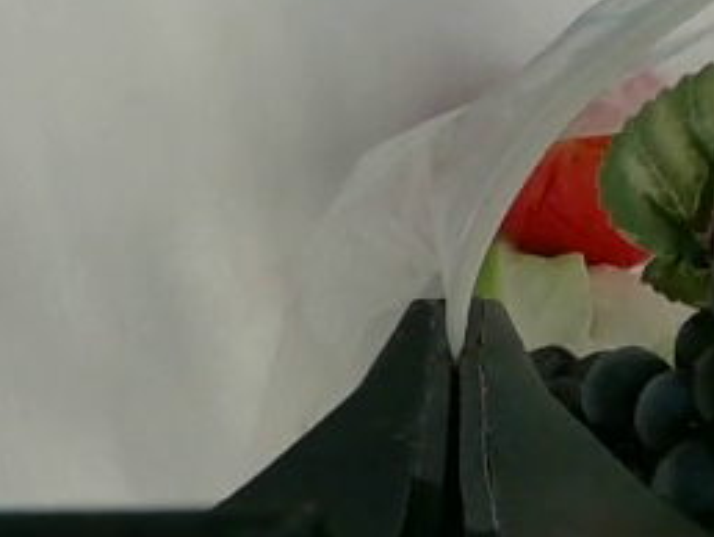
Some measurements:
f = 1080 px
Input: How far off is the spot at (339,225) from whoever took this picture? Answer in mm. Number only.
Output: 331
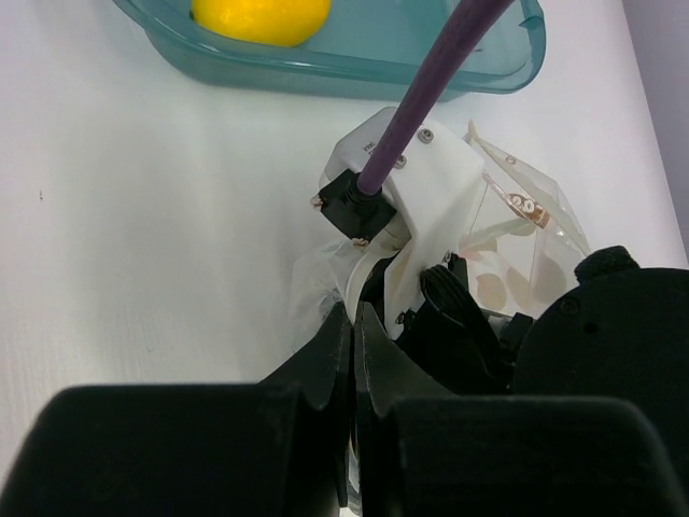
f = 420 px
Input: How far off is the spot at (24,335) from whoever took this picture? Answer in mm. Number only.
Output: 242
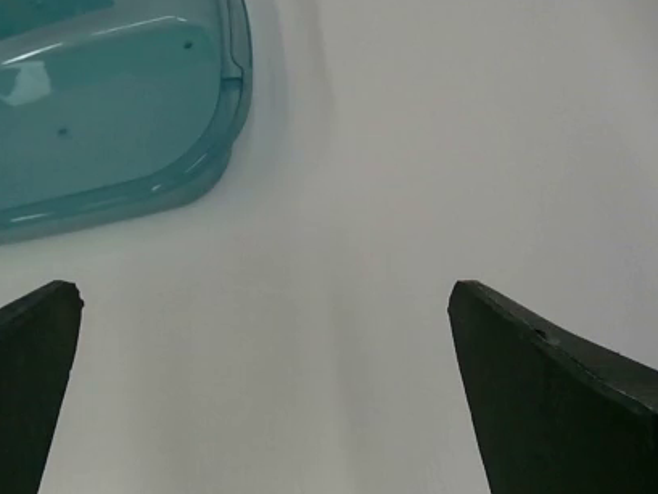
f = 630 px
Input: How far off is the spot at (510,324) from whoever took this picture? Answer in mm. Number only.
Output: 119
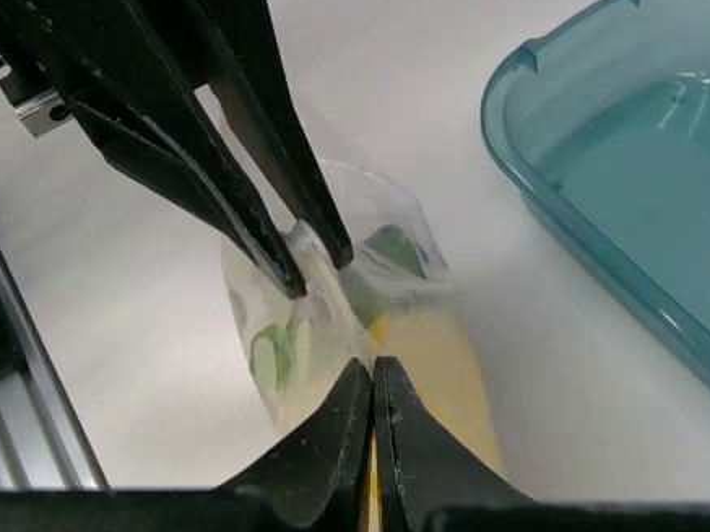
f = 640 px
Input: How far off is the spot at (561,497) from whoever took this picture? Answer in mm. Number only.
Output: 370
